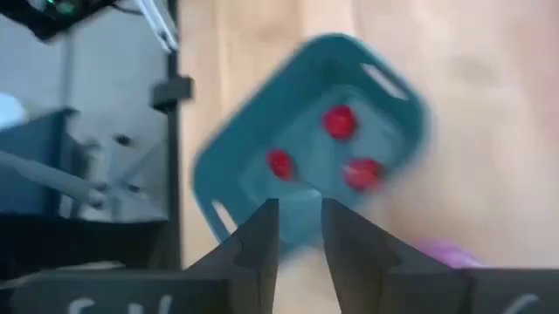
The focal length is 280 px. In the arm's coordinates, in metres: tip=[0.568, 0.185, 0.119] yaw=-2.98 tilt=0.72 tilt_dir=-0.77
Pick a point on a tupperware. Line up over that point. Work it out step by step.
Tupperware: at (305, 149)
Where the gripper would land: (365, 210)
Gap right in the picture ≈ -0.044 m
Gap up in the picture ≈ 0.051 m
Picture right, in the arm's axes = (cos(yaw), sin(yaw)) = (cos(-2.98), sin(-2.98)) = (-0.987, -0.161)
Picture up, in the arm's axes = (-sin(yaw), cos(yaw)) = (0.161, -0.987)
Move = gap right × picture right + gap up × picture up = -0.044 × (-0.987, -0.161) + 0.051 × (0.161, -0.987) = (0.052, -0.043) m
Target = tip + move = (0.568, 0.185) + (0.052, -0.043) = (0.620, 0.142) m
Distance to move = √(0.052² + (-0.043)²) = 0.067 m
Lined up to begin with (within 0.02 m)? 0.067 ≥ 0.02, so no
